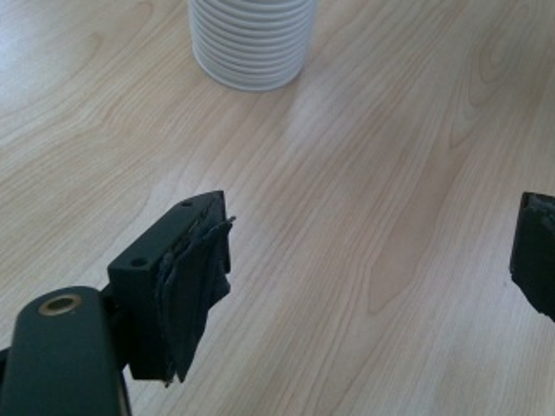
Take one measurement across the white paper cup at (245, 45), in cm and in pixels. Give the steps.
True span: about 6.7 cm
Opposite edges: (193, 45), (307, 45)
Span in pixels = 307 - 193 = 114 px
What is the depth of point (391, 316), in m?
0.20
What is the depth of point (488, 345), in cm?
20.1
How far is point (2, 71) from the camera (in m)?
0.20
